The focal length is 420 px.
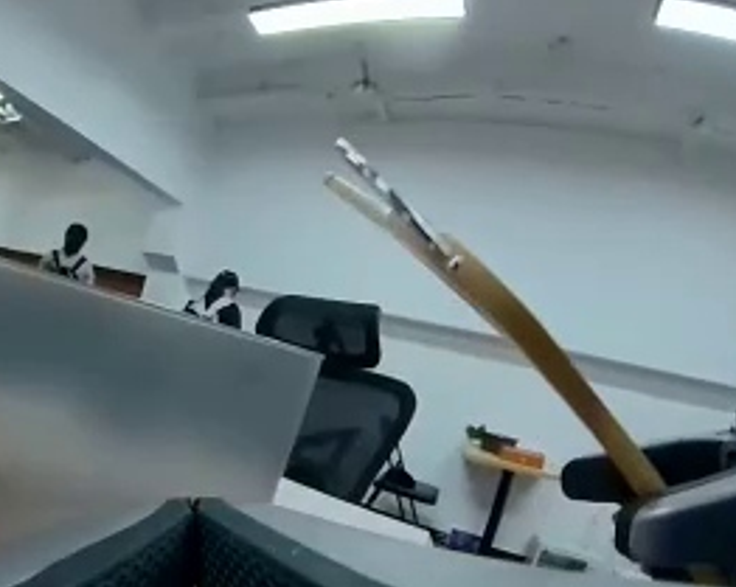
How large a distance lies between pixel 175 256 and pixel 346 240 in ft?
5.542

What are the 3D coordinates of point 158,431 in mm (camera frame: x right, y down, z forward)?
(-147, 104, 277)

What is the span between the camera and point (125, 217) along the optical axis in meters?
4.118

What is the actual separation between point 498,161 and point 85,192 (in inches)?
176.42

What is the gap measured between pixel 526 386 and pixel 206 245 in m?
3.096

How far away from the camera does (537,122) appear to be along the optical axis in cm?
381.7

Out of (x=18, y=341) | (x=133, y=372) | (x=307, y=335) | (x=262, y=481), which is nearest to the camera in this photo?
(x=18, y=341)

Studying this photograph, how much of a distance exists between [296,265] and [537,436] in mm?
2434

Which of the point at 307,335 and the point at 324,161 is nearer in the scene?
the point at 307,335

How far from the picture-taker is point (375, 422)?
1.136m

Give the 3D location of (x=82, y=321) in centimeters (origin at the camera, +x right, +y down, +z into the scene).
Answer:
(-17.4, 1.8, 22.3)

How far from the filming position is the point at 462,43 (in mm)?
3282

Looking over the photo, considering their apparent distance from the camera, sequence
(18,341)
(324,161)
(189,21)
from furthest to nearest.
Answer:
(324,161) > (189,21) > (18,341)

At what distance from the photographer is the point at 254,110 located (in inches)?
161.37

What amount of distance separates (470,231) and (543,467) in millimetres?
1877

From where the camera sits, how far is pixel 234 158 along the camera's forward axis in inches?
163.50

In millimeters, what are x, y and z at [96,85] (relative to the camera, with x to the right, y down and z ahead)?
(-2014, -1727, 2697)

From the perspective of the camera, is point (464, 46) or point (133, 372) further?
point (464, 46)

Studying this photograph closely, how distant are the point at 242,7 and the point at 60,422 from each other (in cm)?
365.8

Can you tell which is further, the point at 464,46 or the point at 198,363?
the point at 464,46

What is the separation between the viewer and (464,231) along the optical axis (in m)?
3.745

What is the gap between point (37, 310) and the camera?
200mm

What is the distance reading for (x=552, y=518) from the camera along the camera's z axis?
126.62 inches
